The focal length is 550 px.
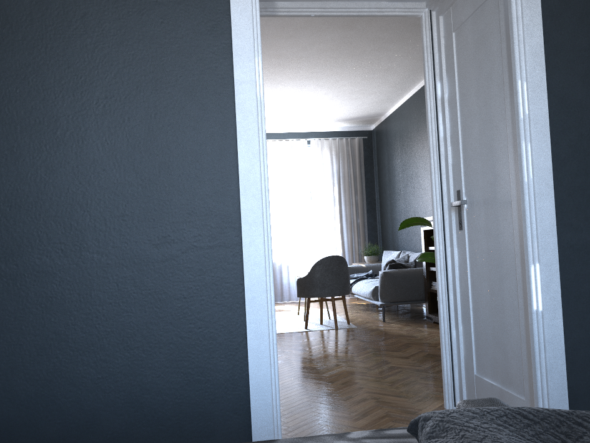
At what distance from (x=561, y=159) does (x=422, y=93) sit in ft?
17.8

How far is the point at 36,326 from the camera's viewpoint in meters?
1.87

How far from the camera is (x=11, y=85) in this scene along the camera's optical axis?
1906mm

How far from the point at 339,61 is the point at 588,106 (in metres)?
4.44

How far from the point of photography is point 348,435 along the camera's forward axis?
3.37ft

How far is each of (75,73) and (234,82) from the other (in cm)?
54

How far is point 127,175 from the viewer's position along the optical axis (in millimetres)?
1932

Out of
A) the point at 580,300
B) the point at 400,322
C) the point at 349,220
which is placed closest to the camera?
the point at 580,300

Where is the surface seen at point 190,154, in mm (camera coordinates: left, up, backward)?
(369, 237, -1959)

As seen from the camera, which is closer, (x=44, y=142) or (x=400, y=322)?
(x=44, y=142)

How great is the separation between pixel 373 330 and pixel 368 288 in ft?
3.84

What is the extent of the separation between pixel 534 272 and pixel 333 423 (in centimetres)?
136

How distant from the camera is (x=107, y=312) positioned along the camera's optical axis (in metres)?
1.90

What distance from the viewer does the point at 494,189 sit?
2.50 meters

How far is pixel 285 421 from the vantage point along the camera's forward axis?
293 cm

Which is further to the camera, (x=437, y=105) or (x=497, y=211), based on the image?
(x=437, y=105)

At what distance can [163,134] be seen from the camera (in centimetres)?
195

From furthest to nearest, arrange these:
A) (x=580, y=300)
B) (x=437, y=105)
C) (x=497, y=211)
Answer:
(x=437, y=105), (x=497, y=211), (x=580, y=300)

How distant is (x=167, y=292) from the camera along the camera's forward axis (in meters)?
1.93

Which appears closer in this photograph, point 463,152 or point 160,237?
point 160,237

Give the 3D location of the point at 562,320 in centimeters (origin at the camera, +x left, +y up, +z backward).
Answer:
(-100, -37, -205)

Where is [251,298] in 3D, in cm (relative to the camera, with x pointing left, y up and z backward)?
(15, -27, -193)

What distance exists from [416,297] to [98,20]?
5133 millimetres
